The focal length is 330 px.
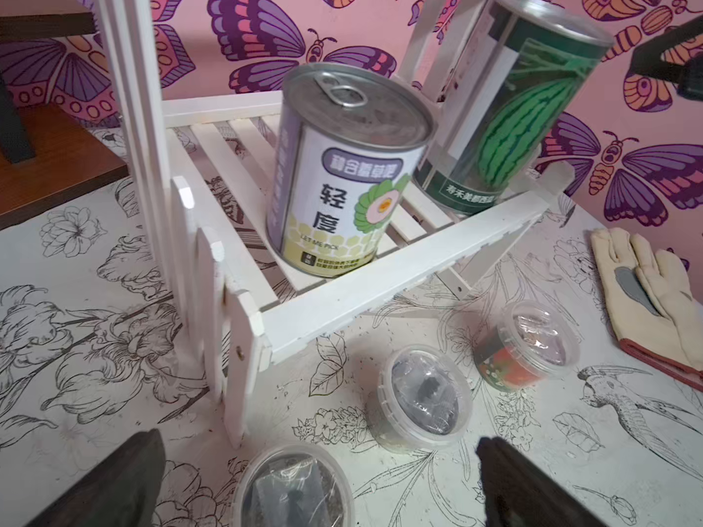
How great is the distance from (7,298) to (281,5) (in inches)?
18.39

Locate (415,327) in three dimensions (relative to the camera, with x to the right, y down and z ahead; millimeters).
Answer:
(66, 64, 361)

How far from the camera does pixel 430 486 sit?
271 millimetres

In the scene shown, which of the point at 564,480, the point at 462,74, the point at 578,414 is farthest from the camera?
the point at 578,414

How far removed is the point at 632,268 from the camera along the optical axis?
0.529 m

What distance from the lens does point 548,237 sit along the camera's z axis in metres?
0.540

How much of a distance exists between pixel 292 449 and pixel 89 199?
332 mm

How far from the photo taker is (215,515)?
0.708ft

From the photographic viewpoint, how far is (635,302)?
0.479 metres

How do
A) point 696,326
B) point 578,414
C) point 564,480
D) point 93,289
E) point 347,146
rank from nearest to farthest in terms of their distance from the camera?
point 347,146 → point 93,289 → point 564,480 → point 578,414 → point 696,326

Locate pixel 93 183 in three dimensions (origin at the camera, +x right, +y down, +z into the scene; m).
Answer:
(-0.284, -0.082, 0.338)

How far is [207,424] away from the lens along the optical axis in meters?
0.246

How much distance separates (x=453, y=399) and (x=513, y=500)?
17.8 cm

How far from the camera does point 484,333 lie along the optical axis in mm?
385

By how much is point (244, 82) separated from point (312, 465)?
1.661 feet

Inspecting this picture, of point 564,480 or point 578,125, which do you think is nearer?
point 564,480

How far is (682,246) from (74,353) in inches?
32.51

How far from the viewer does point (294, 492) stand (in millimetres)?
186

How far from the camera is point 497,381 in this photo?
1.104 ft

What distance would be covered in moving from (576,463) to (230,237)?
35.6 cm

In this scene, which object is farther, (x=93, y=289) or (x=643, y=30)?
(x=643, y=30)

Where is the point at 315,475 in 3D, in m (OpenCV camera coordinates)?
(-0.022, 0.116, 0.192)

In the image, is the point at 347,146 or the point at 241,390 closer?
the point at 347,146
